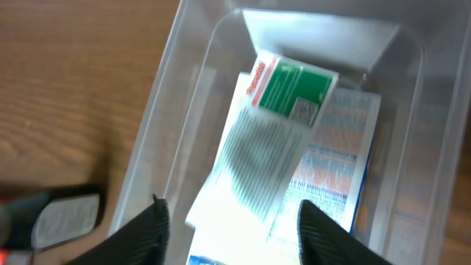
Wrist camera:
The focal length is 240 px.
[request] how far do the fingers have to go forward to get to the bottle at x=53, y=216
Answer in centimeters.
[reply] Around 7.0cm forward.
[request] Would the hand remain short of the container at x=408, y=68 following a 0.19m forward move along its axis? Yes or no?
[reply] no
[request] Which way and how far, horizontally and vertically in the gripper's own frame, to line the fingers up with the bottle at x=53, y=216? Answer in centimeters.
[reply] Go 14.3cm left and 6.8cm down.
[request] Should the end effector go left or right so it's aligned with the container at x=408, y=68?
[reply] Right!
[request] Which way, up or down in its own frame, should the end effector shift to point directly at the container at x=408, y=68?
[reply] Go up.
